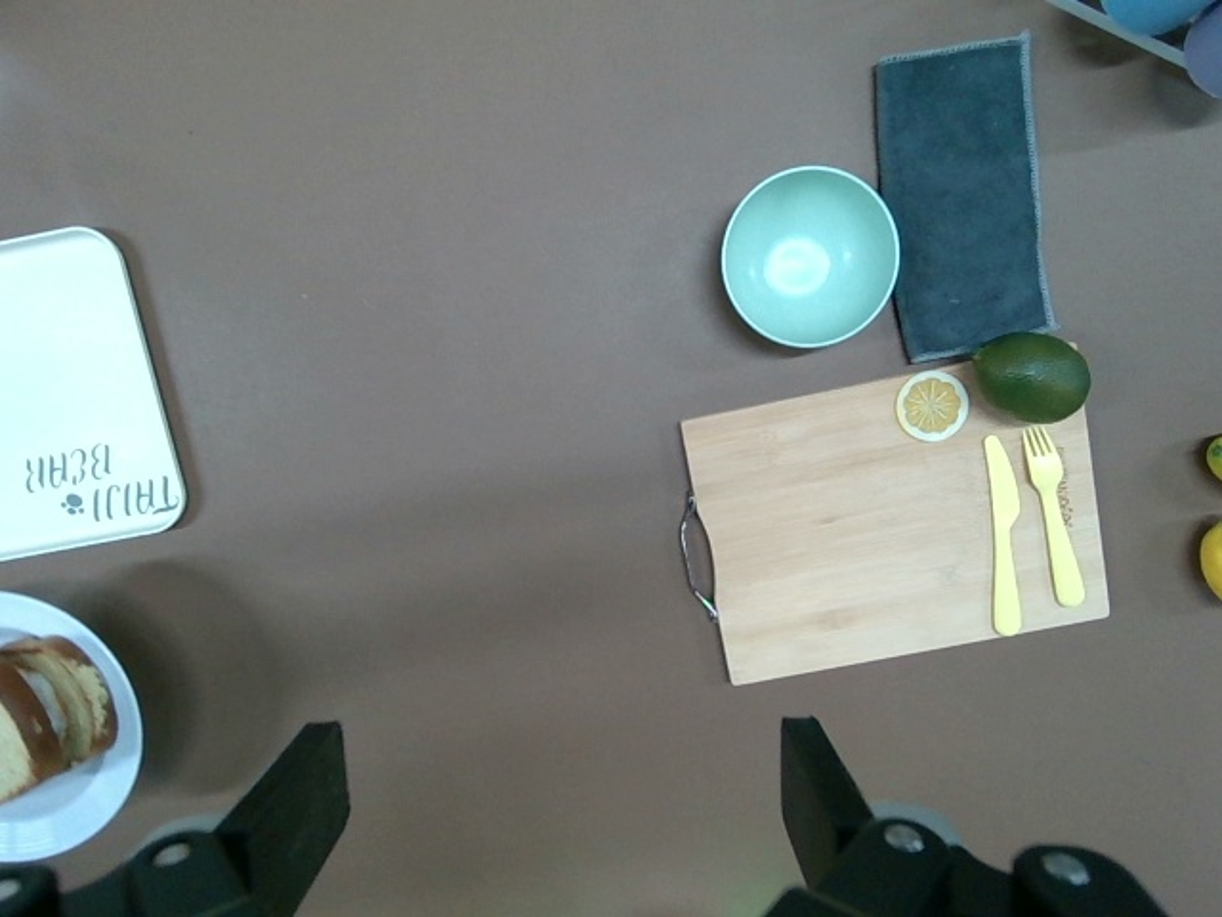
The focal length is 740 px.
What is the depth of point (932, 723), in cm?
65.0
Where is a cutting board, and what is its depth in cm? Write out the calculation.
Position in the image: (888, 526)
Opposite edges: (711, 551), (1094, 480)
Span in the image = √((1094 − 711)² + (551 − 480)²) = 390 px
Real span ≈ 32.5 cm
Distance = focal length × real span / span in the image = 740 × 32.5 / 390 = 61.7 cm
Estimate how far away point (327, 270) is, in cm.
61.6
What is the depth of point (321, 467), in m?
0.64
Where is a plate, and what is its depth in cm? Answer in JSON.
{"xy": [77, 812], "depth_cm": 59.4}
